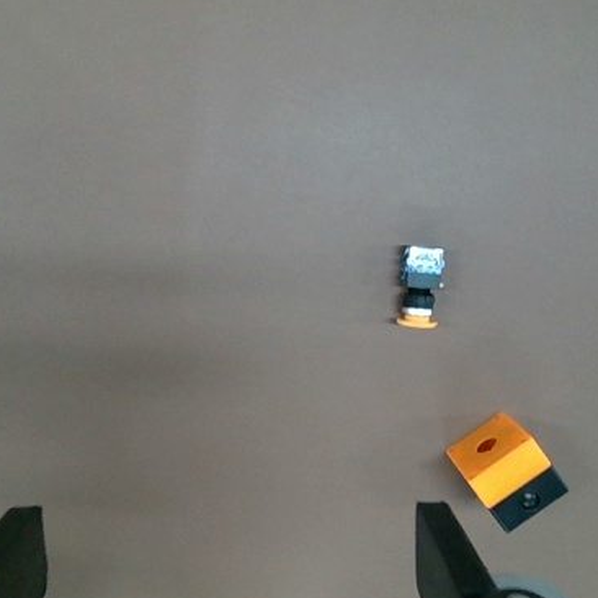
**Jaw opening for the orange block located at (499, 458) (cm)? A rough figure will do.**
7 centimetres.

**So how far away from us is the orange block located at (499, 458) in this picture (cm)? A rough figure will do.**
57 centimetres.

